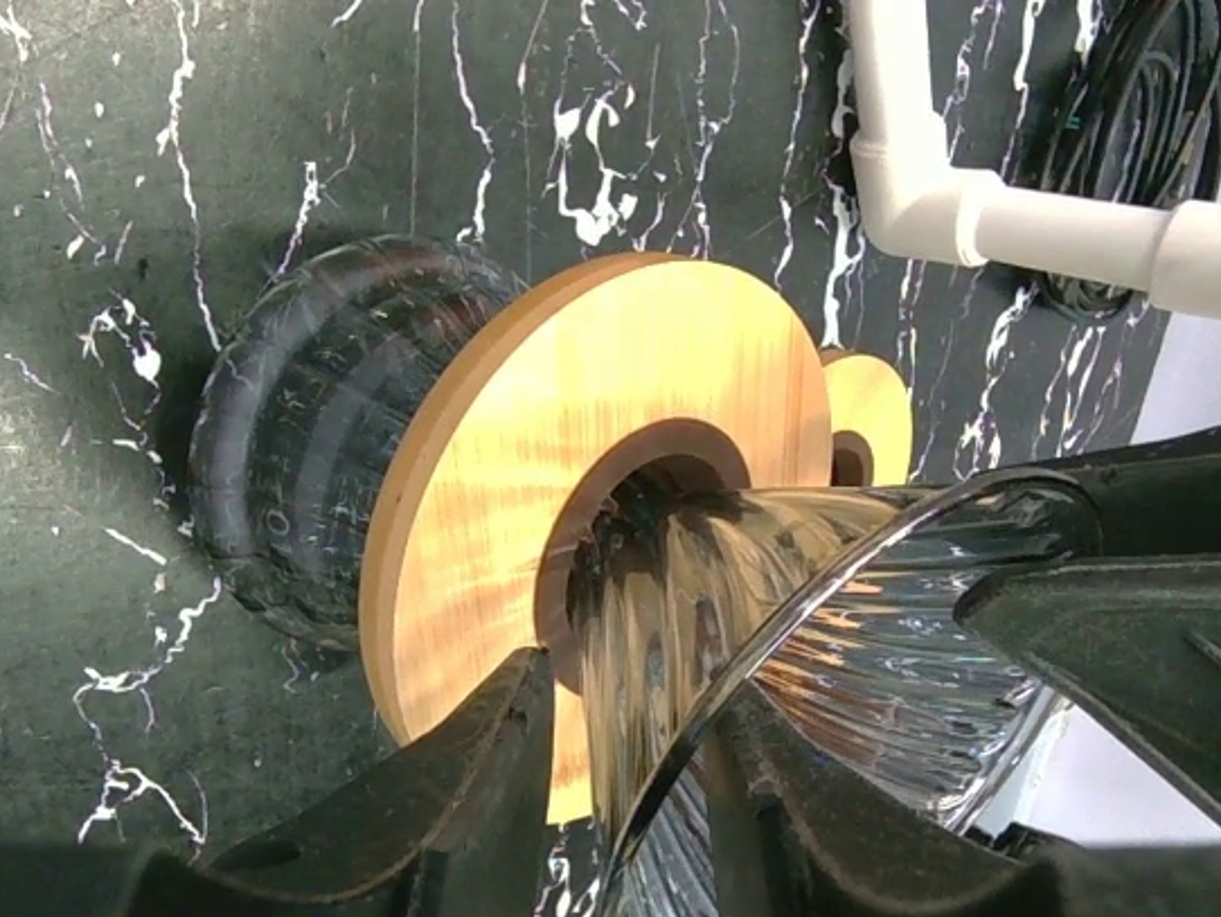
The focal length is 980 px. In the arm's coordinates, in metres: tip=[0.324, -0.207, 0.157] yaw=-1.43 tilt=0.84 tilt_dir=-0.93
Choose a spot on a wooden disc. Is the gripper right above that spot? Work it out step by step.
Wooden disc: at (645, 361)
Going straight down, the gripper lands at: (492, 585)
Gap right in the picture ~ 0.037 m
Gap up in the picture ~ 0.031 m
Picture right, in the arm's axes = (cos(yaw), sin(yaw)) = (cos(-1.43), sin(-1.43)) = (0.140, -0.990)
Picture up, in the arm's axes = (-sin(yaw), cos(yaw)) = (0.990, 0.140)
Move = gap right * picture right + gap up * picture up = 0.037 * (0.140, -0.990) + 0.031 * (0.990, 0.140) = (0.036, -0.032) m
Target = tip + move = (0.324, -0.207) + (0.036, -0.032) = (0.360, -0.239) m
Distance to move = sqrt(0.036**2 + (-0.032)**2) = 0.048 m
Lined up (within 0.02 m)? 0.048 >= 0.02, so no
